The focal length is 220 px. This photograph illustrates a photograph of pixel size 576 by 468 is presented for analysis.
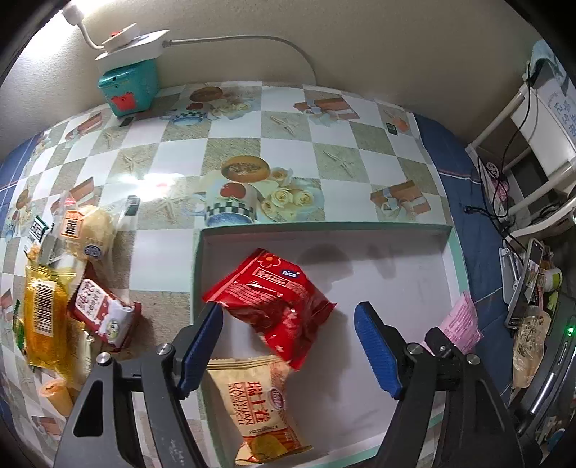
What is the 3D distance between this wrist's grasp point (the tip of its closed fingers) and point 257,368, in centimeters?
6.4

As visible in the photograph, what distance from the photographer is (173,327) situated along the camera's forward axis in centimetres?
17.1

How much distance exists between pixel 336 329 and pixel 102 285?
0.748 ft

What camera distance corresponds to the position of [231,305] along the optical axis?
151 millimetres

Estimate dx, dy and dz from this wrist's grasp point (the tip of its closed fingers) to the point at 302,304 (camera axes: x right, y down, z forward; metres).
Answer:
(0.012, 0.007, 0.028)

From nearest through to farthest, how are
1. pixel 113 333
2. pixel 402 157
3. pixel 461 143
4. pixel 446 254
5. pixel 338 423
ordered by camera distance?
1. pixel 113 333
2. pixel 338 423
3. pixel 446 254
4. pixel 402 157
5. pixel 461 143

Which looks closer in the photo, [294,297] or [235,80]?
[294,297]

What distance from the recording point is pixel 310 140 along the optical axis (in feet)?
0.874

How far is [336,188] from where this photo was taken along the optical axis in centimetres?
24.5

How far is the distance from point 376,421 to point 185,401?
0.192 m

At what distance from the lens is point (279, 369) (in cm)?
14.8

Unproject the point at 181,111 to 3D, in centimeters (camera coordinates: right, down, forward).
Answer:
(-15.7, -20.3, 25.6)

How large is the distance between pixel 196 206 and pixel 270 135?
0.438 ft

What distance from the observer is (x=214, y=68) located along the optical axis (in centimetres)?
26.3

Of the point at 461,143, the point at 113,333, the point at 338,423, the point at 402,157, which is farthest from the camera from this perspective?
the point at 461,143

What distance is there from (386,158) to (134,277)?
347 mm

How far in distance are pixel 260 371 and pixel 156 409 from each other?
4.56 inches

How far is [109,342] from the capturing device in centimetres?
13.1

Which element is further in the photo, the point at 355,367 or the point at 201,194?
the point at 201,194

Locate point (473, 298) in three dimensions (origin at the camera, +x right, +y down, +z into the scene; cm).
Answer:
(27.9, 7.6, 23.6)

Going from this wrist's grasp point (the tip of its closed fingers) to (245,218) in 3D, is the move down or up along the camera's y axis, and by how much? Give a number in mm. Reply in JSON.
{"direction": "up", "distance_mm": 64}

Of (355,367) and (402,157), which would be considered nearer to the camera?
(355,367)

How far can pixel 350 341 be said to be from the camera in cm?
19.1

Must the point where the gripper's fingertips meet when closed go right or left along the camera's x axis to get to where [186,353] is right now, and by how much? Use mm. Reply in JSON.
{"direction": "left", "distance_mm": 38}

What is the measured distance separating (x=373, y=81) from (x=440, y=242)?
31.3 centimetres

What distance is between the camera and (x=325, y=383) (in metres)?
0.175

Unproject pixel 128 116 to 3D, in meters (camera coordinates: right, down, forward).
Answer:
(-0.258, -0.213, 0.242)
